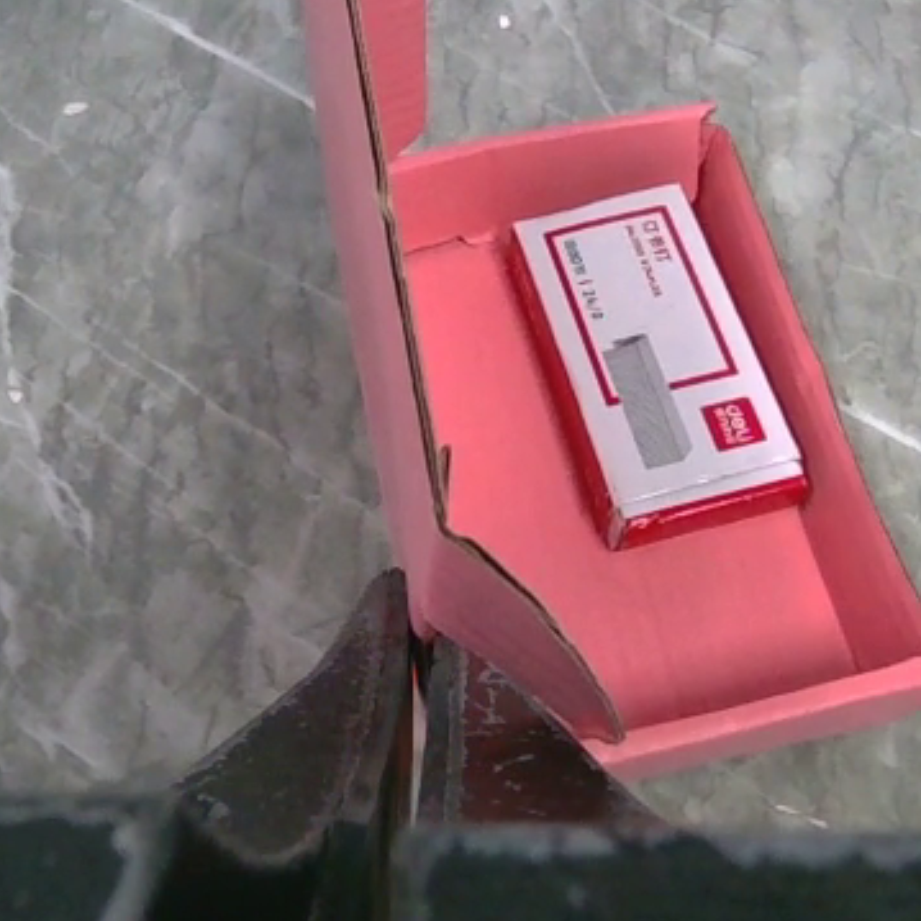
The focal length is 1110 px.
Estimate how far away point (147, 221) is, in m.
0.255
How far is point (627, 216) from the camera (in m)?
0.231
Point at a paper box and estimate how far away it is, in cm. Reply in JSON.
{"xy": [729, 642], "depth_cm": 20.8}
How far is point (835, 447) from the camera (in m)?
0.209
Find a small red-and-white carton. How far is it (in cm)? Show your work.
Location: (686, 450)
Edge pixels: (557, 396), (744, 333)
Apparent size = √((744 - 557)² + (396 - 333)²) = 197 px
Physical size ≈ 3.9 cm
Depth = focal length · physical size / apparent size = 1110 · 3.9 / 197 = 22.0 cm
